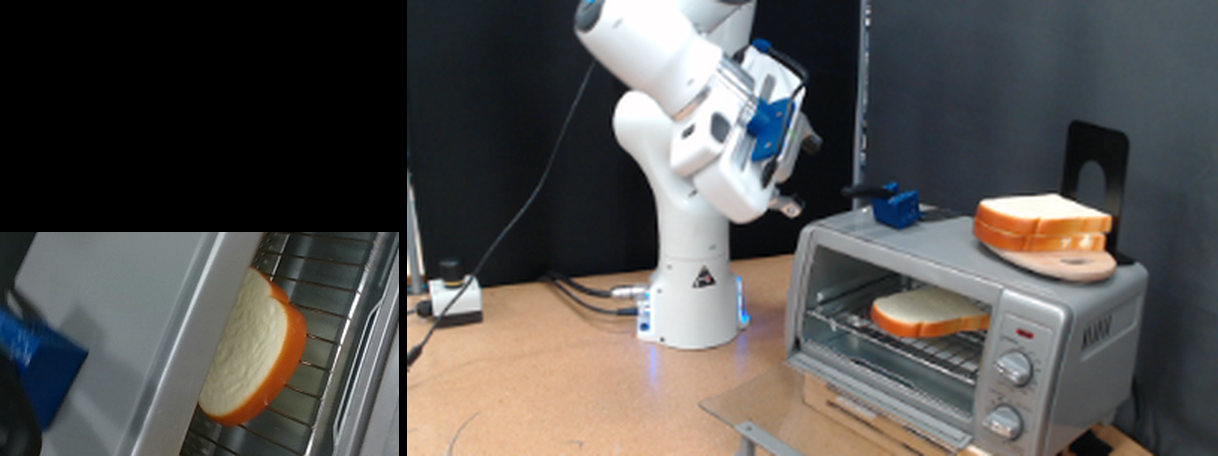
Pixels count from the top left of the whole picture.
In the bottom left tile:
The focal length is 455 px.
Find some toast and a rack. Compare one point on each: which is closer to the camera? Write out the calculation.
Toast: pixel (256, 344), depth ≈ 30.3 cm
Rack: pixel (338, 285), depth ≈ 38.3 cm
Comparison: 30.3 < 38.3
Closer: toast
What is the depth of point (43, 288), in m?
0.319
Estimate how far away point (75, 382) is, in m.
0.259
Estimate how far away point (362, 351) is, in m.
0.337
